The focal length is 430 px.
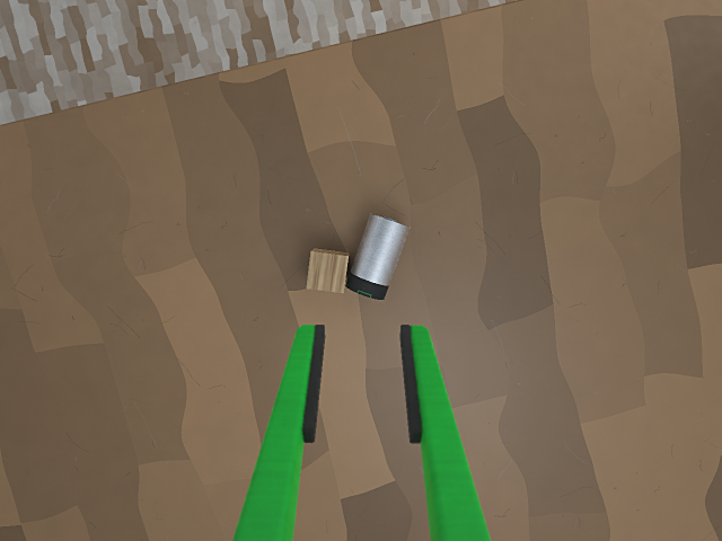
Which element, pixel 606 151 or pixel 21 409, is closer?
pixel 606 151

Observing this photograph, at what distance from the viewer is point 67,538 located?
390 millimetres

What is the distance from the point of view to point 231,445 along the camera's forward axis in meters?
0.38

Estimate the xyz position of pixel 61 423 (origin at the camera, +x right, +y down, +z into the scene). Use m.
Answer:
(-0.260, 0.133, 0.377)

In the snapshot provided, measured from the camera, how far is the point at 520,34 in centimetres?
33.9

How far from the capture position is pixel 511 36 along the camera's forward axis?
0.34 metres

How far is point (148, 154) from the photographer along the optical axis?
34.8 cm

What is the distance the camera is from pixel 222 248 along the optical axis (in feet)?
1.18

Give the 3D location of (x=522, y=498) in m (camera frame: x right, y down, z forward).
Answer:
(0.145, 0.205, 0.389)

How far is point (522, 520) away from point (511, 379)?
134 mm

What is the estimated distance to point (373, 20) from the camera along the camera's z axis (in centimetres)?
93.9

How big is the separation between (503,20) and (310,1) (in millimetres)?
741

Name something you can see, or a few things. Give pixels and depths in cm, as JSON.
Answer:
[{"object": "cube", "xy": [327, 271], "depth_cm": 33.2}, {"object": "battery", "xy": [377, 257], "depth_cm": 32.8}]

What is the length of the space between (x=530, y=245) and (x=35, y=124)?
41.1cm

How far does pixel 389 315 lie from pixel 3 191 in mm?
330

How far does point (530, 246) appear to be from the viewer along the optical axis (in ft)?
1.18

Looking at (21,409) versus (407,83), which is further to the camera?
(21,409)
